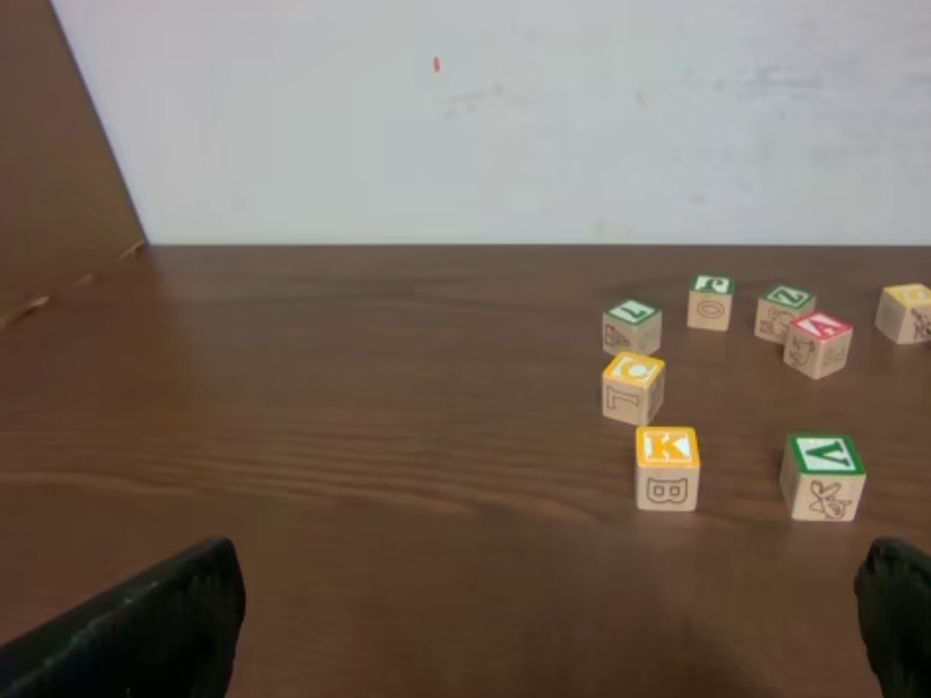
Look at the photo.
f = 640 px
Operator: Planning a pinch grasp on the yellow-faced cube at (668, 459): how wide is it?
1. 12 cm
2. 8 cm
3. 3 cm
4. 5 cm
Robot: 3. 3 cm
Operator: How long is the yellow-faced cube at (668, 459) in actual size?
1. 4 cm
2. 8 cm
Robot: 1. 4 cm
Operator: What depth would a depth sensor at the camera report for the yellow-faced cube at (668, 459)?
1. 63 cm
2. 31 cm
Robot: 2. 31 cm
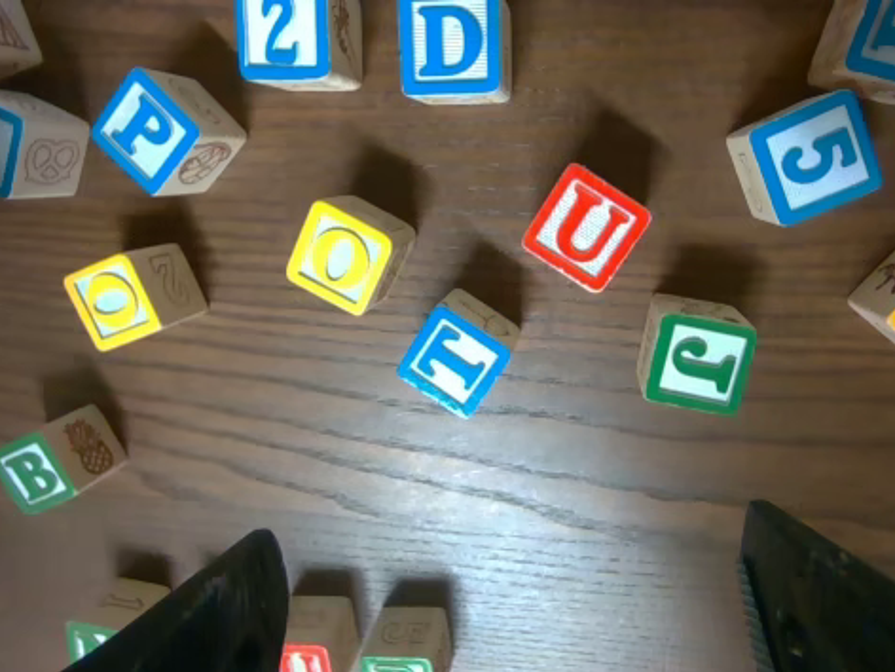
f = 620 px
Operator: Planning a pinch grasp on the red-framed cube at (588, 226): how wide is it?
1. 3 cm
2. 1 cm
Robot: 1. 3 cm
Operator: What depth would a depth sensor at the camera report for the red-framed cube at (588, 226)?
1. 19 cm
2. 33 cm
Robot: 1. 19 cm
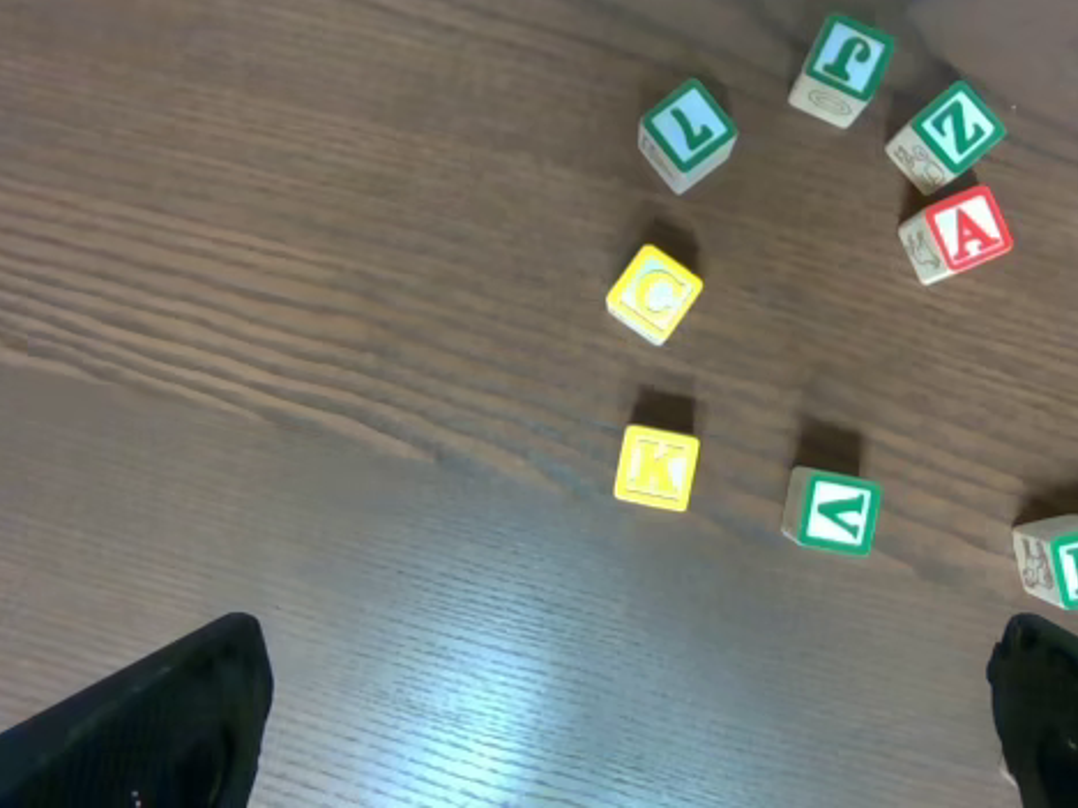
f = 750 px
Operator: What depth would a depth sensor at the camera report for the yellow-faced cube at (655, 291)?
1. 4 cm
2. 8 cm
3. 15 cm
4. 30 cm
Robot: 4. 30 cm
